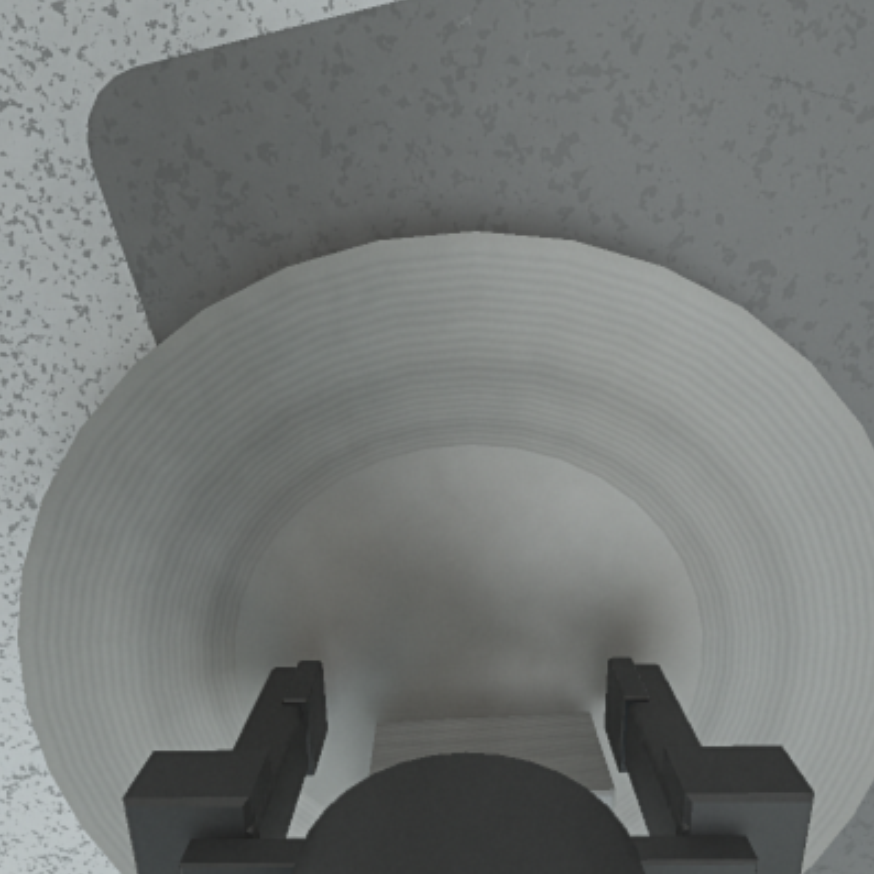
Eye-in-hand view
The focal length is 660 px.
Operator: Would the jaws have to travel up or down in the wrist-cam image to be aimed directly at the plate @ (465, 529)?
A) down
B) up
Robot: B) up
